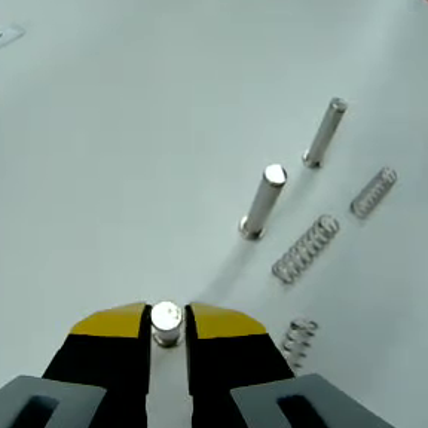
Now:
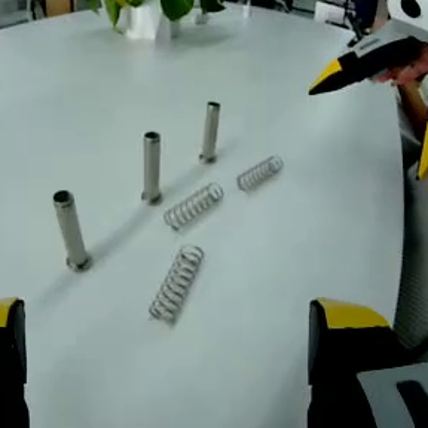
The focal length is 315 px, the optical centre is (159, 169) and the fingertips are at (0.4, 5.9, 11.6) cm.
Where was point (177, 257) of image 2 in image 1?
[294, 328]
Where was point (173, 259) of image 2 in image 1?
[288, 327]
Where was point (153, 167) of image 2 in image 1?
[263, 205]
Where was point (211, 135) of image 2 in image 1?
[324, 139]
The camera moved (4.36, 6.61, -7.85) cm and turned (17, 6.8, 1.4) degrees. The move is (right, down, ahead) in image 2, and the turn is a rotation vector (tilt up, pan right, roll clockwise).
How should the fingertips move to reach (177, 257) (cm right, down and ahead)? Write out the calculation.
Match in image 1: (294, 328)
Lens distortion: too large to triangulate
Depth by eye ≈ 20.5 cm
Right of the camera ≈ 1.2 cm
Down from the camera ≈ 5.9 cm
From the fingertips = (right, down, depth) - fingertips = (1.2, 5.9, 20.5) - (0.4, 5.9, 11.6) = (0.8, 0.0, 8.9) cm
Between the fingers? no
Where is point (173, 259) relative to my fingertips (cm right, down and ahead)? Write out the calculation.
Match in image 1: (288, 327)
Lens distortion: too large to triangulate
Depth by eye ≈ 20.3 cm
Right of the camera ≈ 0.9 cm
Down from the camera ≈ 6.0 cm
From the fingertips = (right, down, depth) - fingertips = (0.9, 6.0, 20.3) - (0.4, 5.9, 11.6) = (0.5, 0.1, 8.7) cm
Between the fingers? no
